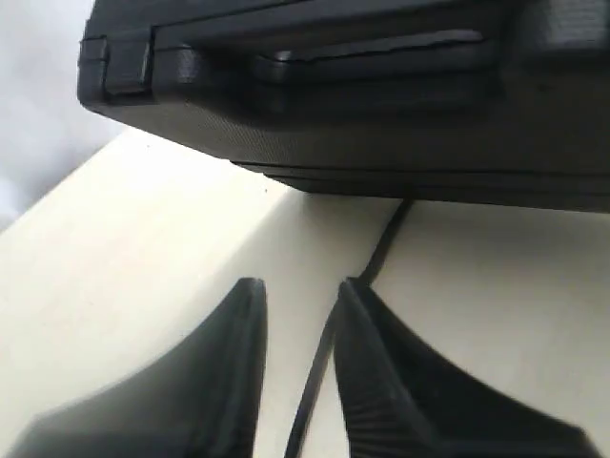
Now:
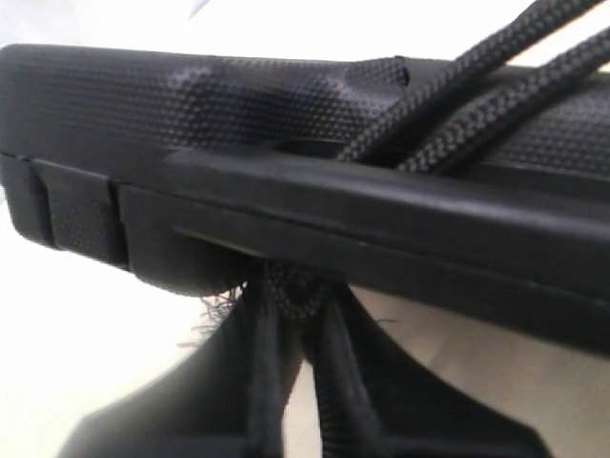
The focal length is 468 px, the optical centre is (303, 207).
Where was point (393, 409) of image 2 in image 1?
on the gripper
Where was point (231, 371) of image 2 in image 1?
on the gripper
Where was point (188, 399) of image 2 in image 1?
on the gripper
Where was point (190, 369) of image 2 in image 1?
on the gripper
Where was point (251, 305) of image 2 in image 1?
on the gripper
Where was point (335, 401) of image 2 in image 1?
on the gripper
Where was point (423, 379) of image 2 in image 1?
on the gripper
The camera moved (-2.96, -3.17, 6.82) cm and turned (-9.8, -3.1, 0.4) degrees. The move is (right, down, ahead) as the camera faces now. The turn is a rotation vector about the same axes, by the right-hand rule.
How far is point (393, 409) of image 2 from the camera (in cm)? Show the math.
Match in image 1: it moves with the camera, so can't triangulate
Depth ≈ 6.1 cm
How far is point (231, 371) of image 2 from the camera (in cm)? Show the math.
Match in image 1: it moves with the camera, so can't triangulate
Depth ≈ 7.2 cm
